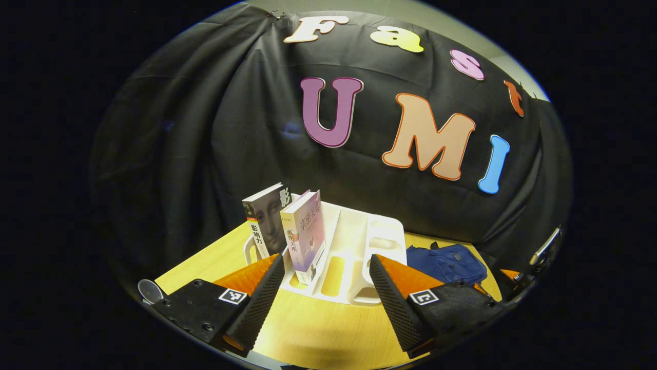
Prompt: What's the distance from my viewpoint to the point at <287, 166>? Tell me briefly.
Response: About 0.668 m.

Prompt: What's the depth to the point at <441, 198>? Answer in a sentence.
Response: The depth is 0.551 m.

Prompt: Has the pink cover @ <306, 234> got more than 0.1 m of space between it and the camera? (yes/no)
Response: Yes.

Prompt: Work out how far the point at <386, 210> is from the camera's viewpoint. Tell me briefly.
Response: Roughly 0.649 m from the viewpoint.

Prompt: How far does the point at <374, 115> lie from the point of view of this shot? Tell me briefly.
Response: Looks like 0.479 m.

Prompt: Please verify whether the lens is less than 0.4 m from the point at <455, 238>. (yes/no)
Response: No.

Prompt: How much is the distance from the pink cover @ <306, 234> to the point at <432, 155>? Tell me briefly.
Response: Somewhere around 0.499 m.

